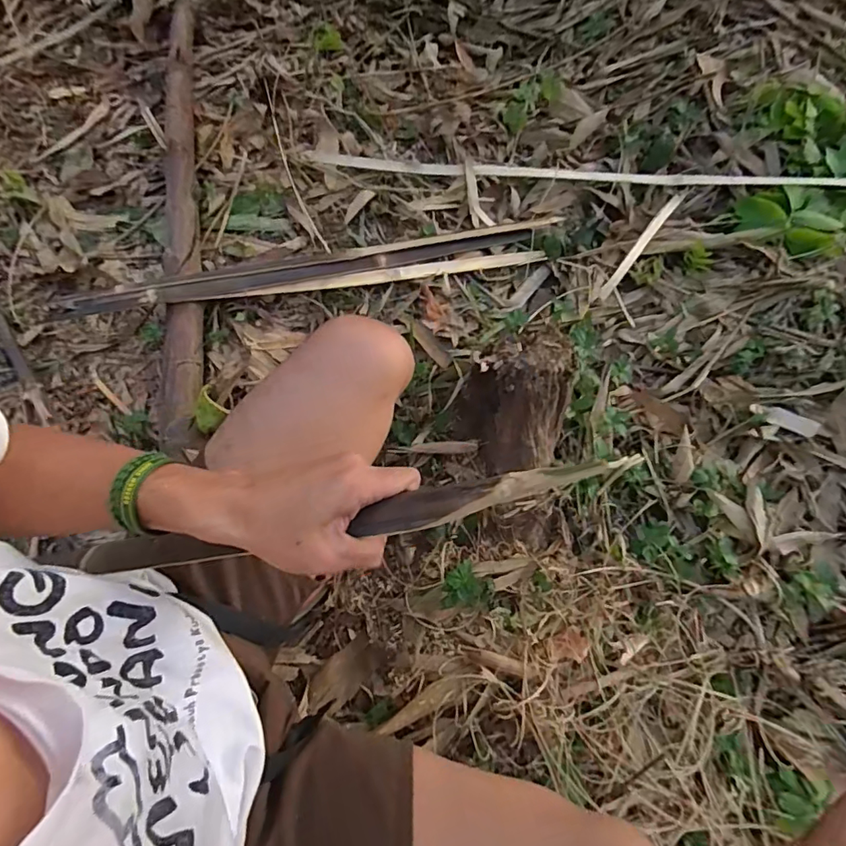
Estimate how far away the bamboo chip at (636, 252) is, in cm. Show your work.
Edge pixels: (682, 191), (598, 300)
Actual size ≈ 29.0 cm
Size in pixels = √((682 − 598)² + (300 − 191)²) = 138 px
Focal length ≈ 510 px
Depth = focal length × actual size / size in pixels = 510 × 29.0 / 138 = 107.2 cm
